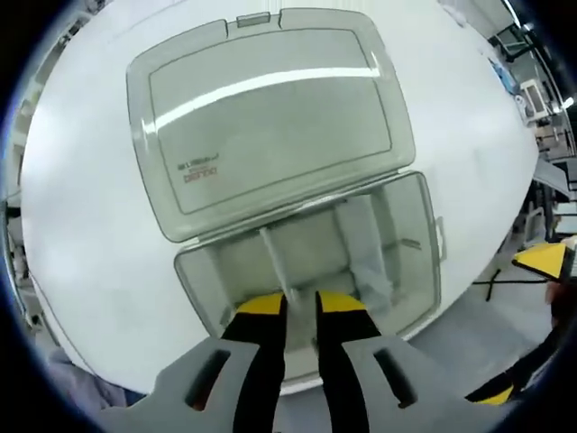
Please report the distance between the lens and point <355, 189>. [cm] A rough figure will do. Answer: 10 cm
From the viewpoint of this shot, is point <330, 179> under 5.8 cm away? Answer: no
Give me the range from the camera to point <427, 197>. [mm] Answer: 109 mm
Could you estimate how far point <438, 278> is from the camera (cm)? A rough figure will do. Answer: 11 cm
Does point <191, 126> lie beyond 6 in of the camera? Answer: no
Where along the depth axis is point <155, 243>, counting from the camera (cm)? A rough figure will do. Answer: 13 cm
